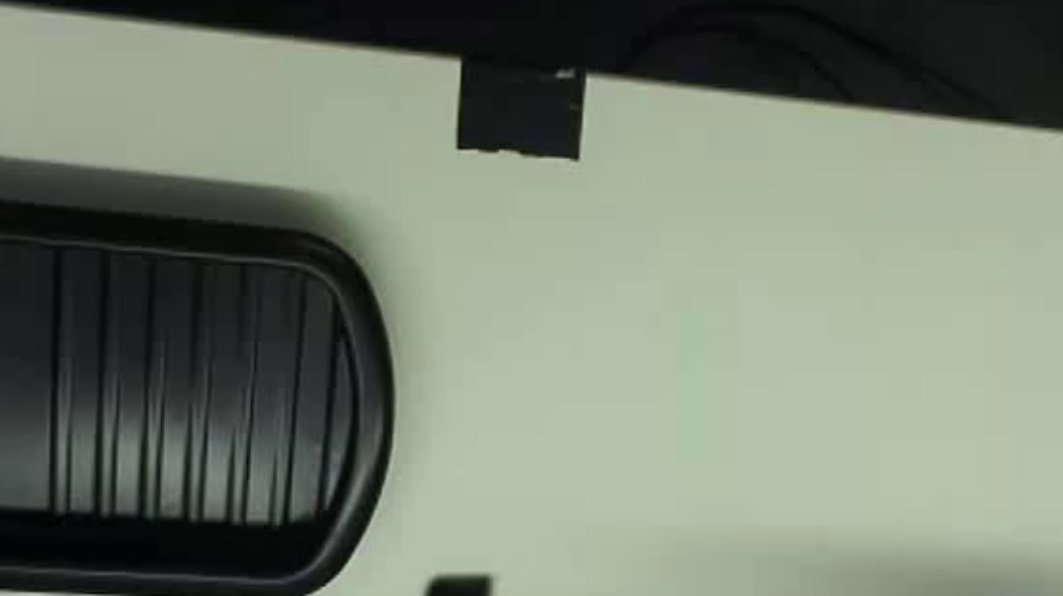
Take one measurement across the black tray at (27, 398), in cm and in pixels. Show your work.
True size ≈ 14.9 cm
Edge pixels: (19, 588), (44, 208)
Size in pixels = √((44 − 19)² + (588 − 208)²) = 381 px
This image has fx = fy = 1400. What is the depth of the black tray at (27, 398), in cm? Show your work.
Distance from the camera = focal length × true size / size in pixels = 1400 × 14.9 / 381 = 54.8 cm
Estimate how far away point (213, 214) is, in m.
0.55
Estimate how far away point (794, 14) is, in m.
1.34
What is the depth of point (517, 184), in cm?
56.4
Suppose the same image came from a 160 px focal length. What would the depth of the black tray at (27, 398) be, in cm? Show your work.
Distance from the camera = focal length × true size / size in pixels = 160 × 14.9 / 381 = 6.3 cm
